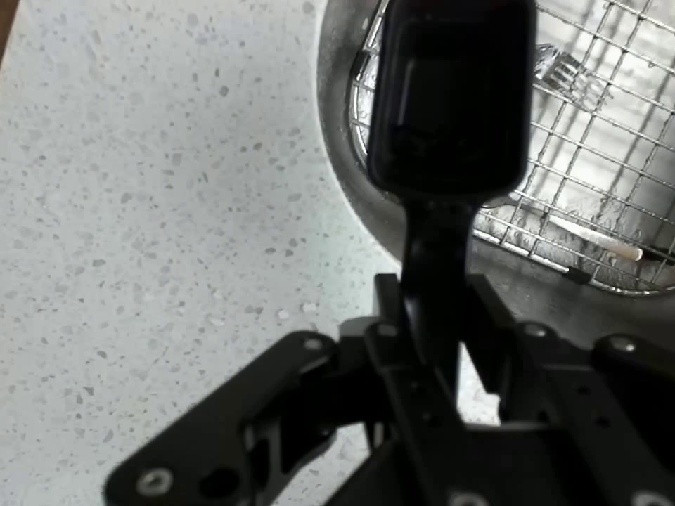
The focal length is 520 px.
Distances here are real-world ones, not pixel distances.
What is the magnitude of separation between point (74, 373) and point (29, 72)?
0.389 feet

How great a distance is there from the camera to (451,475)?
7.4 cm

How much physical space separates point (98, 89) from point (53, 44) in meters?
0.02

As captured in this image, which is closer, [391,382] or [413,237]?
[391,382]

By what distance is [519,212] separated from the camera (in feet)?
1.43

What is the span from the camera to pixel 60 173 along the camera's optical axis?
0.647 ft

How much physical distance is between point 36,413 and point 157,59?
0.503 feet

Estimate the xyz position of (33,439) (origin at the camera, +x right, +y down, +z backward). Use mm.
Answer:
(-129, 79, -218)

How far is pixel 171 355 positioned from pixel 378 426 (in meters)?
0.13

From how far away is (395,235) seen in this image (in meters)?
0.23

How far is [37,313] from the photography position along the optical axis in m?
0.21

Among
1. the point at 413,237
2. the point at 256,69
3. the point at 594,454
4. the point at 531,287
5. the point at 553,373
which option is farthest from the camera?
the point at 531,287

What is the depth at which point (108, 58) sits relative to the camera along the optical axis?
0.624ft

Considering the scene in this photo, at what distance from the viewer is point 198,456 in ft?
0.28

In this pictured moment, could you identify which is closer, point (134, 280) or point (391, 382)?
point (391, 382)

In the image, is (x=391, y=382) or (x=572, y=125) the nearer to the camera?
(x=391, y=382)

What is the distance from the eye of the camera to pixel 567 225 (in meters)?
0.44

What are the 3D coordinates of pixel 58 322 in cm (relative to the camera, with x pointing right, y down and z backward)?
(-11.3, 2.8, -20.8)

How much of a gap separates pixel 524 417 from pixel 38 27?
204mm

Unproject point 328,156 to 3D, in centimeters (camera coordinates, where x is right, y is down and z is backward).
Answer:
(-0.3, -3.8, -20.2)

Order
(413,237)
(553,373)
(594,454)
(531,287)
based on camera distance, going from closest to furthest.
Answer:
(594,454) → (553,373) → (413,237) → (531,287)

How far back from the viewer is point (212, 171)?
199 mm

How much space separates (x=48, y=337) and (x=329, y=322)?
11.4cm
